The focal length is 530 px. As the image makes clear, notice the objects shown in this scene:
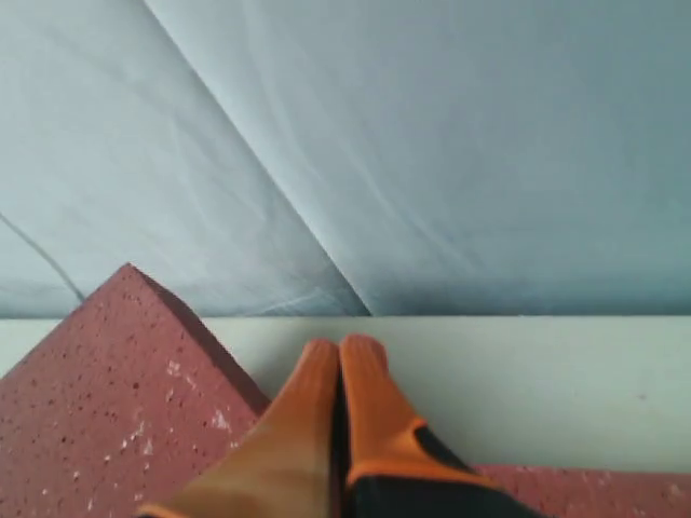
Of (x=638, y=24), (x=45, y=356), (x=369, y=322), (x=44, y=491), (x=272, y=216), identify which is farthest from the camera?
(x=369, y=322)

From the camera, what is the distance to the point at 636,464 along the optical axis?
23.7 cm

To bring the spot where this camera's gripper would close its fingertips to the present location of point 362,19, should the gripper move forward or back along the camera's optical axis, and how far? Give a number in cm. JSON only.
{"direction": "forward", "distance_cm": 4.4}

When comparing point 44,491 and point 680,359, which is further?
point 680,359

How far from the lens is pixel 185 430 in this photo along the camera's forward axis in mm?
201

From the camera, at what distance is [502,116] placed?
193mm

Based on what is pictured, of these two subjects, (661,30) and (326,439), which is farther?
(661,30)

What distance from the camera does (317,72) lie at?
0.609ft

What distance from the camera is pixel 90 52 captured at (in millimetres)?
193

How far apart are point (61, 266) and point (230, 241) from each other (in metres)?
0.142

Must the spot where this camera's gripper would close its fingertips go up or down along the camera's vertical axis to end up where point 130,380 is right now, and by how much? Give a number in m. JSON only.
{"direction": "down", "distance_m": 0.027}

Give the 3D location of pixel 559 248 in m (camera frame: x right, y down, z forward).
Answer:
(0.107, 0.006, 0.265)

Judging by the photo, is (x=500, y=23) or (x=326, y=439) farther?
(x=500, y=23)

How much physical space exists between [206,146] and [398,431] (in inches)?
7.12

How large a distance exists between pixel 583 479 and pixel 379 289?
6.27 inches

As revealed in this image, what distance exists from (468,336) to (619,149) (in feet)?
0.430

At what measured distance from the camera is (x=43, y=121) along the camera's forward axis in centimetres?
23.3

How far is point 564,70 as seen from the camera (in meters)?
0.171

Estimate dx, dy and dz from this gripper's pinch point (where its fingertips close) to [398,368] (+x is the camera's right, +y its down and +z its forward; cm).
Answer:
(3.1, 4.1, 17.2)

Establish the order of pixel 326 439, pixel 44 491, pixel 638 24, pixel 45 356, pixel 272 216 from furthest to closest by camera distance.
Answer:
pixel 272 216
pixel 45 356
pixel 44 491
pixel 638 24
pixel 326 439

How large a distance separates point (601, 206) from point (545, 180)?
3.1cm

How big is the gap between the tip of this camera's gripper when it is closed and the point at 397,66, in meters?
0.108

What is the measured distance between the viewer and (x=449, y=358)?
28.7 centimetres

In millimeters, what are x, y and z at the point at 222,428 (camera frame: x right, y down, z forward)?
(-44, 71, 197)

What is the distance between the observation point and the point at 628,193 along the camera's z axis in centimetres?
22.2

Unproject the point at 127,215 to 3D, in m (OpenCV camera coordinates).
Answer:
(-0.120, -0.012, 0.298)

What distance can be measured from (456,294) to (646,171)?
0.135 m
